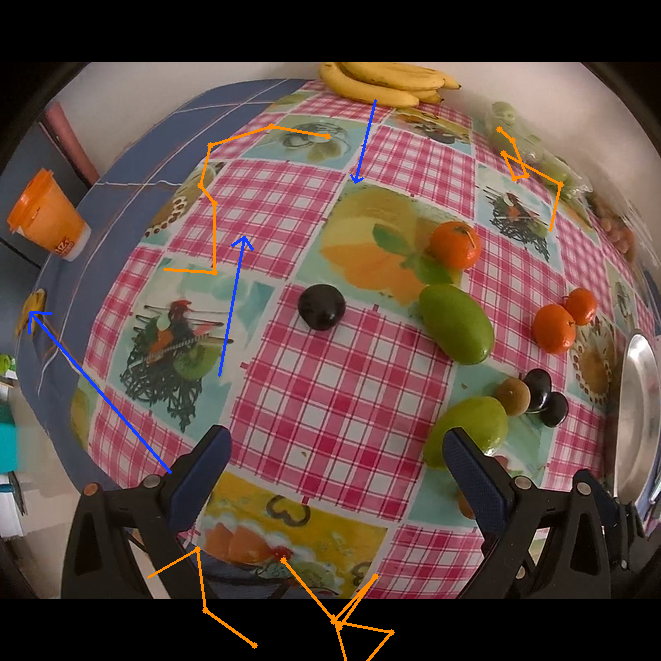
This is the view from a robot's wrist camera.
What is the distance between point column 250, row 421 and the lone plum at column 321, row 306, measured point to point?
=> I'd say 79 millimetres.
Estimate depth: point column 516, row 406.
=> Roughly 127 millimetres from the viewpoint.
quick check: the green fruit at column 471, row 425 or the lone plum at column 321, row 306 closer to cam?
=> The green fruit.
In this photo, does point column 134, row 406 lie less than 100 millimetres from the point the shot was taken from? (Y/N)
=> N
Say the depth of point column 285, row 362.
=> It's roughly 150 millimetres from the lens.
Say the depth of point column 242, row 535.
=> 123 millimetres from the camera.
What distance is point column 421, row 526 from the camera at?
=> 127 millimetres from the camera.
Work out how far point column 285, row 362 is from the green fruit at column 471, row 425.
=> It comes to 111 millimetres.
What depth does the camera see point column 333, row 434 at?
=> Looks like 141 millimetres.
